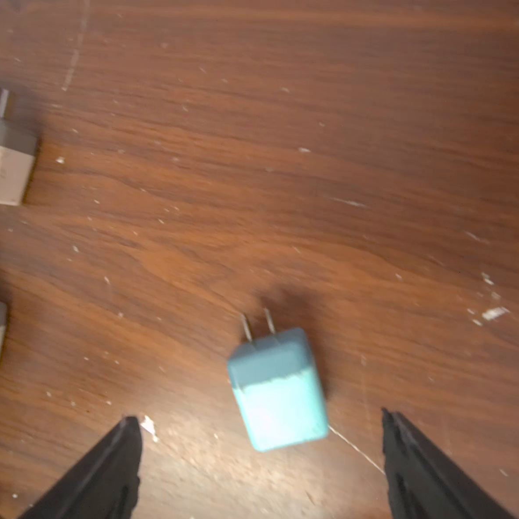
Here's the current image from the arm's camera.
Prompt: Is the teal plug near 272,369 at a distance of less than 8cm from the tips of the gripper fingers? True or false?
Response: True.

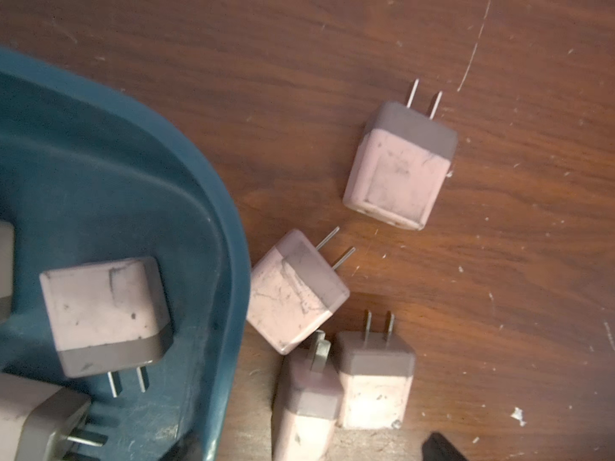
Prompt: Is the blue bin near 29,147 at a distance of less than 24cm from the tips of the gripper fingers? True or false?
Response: True.

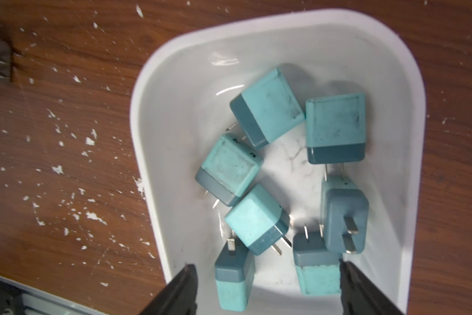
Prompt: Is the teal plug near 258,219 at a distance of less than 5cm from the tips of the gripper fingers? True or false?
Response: False.

